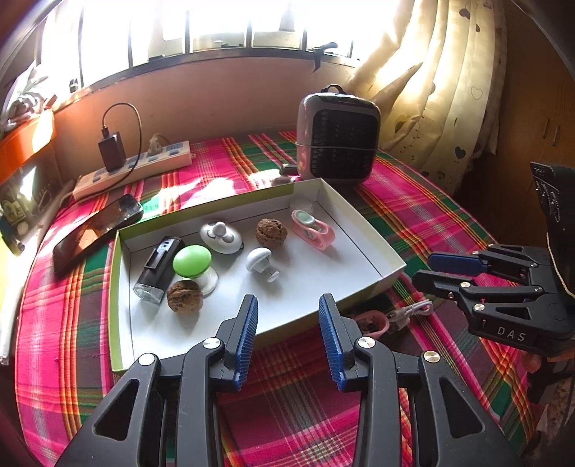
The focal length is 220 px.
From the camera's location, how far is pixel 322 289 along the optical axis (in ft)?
0.630

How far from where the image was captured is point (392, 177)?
369mm

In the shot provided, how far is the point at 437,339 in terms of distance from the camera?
157mm

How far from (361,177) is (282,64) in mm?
359

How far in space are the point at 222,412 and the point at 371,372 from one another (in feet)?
0.381

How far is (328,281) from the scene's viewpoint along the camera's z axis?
19.8 centimetres

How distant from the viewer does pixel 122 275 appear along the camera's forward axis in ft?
0.540

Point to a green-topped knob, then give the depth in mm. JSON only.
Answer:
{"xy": [191, 260], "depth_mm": 165}

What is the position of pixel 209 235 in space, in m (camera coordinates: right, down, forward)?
(-0.073, -0.008, 0.198)

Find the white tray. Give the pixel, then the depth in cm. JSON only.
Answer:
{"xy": [359, 229], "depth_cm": 21.8}

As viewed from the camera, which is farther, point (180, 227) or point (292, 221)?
point (292, 221)

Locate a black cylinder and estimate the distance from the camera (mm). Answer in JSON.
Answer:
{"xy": [158, 263], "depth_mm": 169}

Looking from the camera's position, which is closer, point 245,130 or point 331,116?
point 331,116

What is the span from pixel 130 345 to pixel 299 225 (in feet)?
0.639

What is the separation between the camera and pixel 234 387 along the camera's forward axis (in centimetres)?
6.5

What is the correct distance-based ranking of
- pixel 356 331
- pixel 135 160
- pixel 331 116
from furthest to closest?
pixel 135 160 → pixel 331 116 → pixel 356 331

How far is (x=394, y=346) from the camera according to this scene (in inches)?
6.12

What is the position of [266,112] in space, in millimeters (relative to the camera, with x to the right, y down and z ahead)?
(-52, -323, 473)

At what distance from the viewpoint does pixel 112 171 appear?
0.981 ft

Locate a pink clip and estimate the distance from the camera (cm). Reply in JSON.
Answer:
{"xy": [311, 229], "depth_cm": 21.5}

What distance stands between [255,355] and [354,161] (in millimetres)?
267
